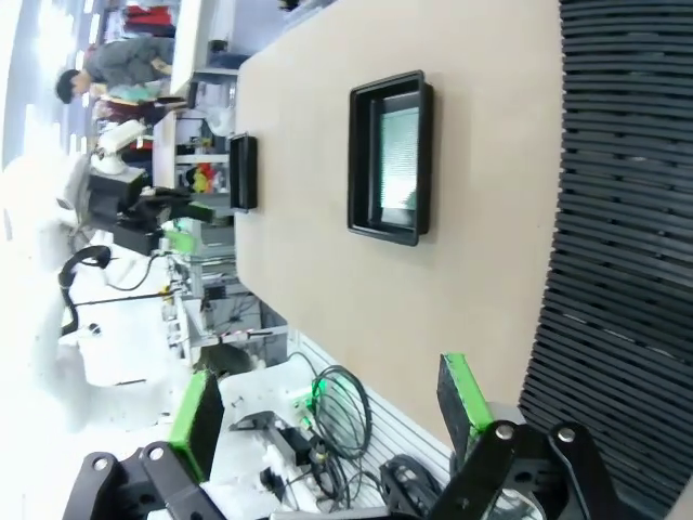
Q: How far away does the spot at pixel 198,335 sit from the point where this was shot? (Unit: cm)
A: Approximately 265.5 centimeters.
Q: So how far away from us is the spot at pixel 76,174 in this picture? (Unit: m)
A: Approximately 0.380 meters.
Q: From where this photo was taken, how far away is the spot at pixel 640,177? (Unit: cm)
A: Approximately 21.2 centimeters.
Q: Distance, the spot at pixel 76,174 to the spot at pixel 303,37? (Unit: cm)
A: Approximately 46.8 centimeters.
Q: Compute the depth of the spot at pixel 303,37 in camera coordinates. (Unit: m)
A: Approximately 0.630 meters.
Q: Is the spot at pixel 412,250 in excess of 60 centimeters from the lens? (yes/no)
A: No.
